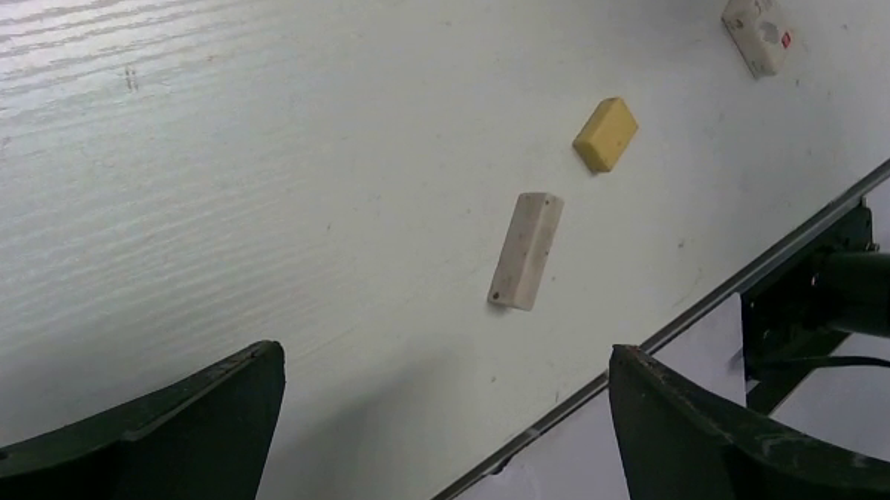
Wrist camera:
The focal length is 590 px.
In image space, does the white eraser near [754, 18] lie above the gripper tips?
Yes.
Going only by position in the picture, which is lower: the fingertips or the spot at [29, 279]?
The fingertips are lower in the picture.
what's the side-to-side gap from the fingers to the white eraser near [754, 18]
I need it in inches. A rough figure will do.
For the white eraser near [754, 18]: 7 in to the right.
